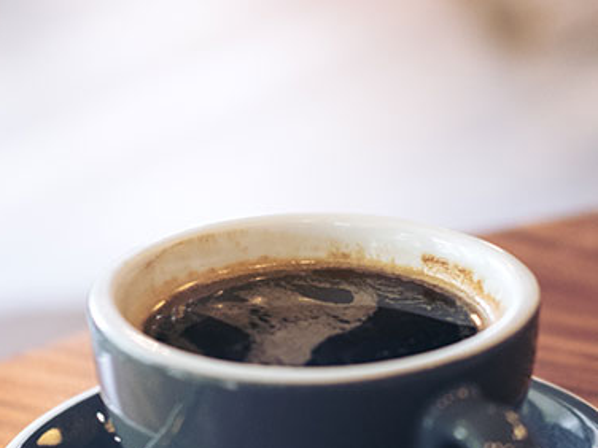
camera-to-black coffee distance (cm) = 37.1
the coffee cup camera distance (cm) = 32.0
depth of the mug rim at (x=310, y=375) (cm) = 31.8
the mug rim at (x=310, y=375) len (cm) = 9.3
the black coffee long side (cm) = 7.6
